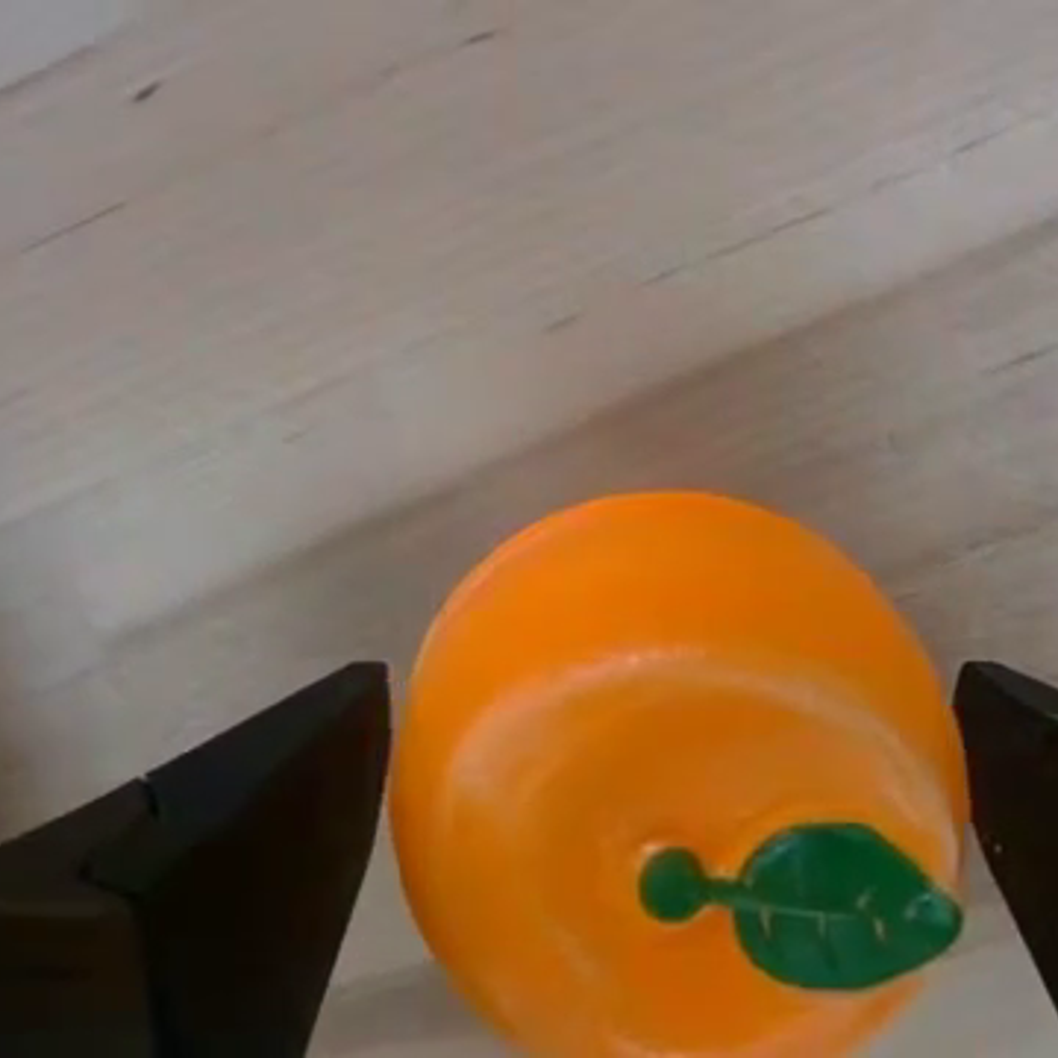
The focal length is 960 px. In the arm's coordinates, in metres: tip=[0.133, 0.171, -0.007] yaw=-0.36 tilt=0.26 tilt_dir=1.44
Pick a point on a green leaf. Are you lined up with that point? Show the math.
Green leaf: pixel (824, 909)
Going straight down, the gripper lands at: (660, 704)
Error right in the picture ≈ 0.012 m
Error up in the picture ≈ -0.005 m
Picture right, in the arm's axes = (cos(yaw), sin(yaw)) = (cos(-0.36), sin(-0.36)) = (0.936, -0.352)
Picture up, in the arm's axes = (-sin(yaw), cos(yaw)) = (0.352, 0.936)
Move = error right × picture right + error up × picture up = 0.012 × (0.936, -0.352) + (-0.005) × (0.352, 0.936) = (0.009, -0.009) m
New position = tip + move = (0.133, 0.171) + (0.009, -0.009) = (0.142, 0.162) m
Length of the move = √(0.009² + (-0.009)²) = 0.013 m
Lined up (within 0.02 m)? 0.013 < 0.02, so yes
